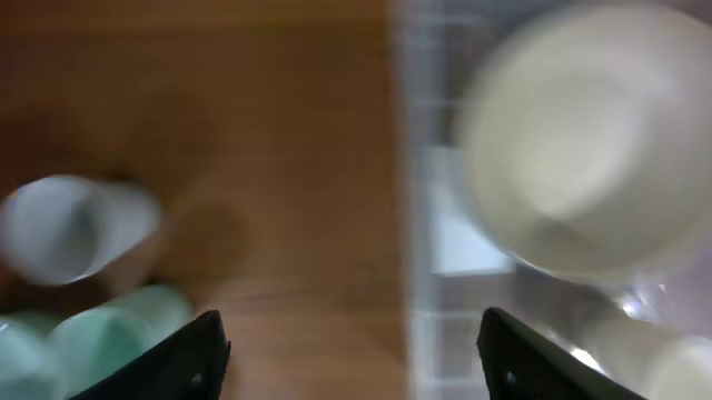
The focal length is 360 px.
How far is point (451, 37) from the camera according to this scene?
33.2cm

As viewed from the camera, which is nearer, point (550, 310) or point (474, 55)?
point (474, 55)

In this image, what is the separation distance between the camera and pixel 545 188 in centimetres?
32.6

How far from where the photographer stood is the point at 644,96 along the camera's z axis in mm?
291

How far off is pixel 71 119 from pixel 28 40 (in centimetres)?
7.7

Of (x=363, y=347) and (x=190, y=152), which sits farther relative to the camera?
(x=363, y=347)

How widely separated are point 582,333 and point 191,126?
1.438 ft

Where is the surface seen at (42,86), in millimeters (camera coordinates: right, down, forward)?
(-292, -107, 332)

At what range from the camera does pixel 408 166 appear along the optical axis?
345mm

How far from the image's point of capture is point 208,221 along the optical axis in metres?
0.349

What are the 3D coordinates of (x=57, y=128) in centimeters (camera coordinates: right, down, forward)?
(-28.2, -6.8, 33.6)

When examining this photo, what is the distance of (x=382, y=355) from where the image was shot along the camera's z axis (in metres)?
0.367

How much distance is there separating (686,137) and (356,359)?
1.128ft

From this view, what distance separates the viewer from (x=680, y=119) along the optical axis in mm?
277

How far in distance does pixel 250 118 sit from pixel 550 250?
0.964 feet

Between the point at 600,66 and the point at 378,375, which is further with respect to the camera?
the point at 378,375

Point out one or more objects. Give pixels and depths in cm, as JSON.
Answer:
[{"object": "grey cup", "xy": [67, 227], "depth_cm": 31.3}]

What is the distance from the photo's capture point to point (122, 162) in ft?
1.118
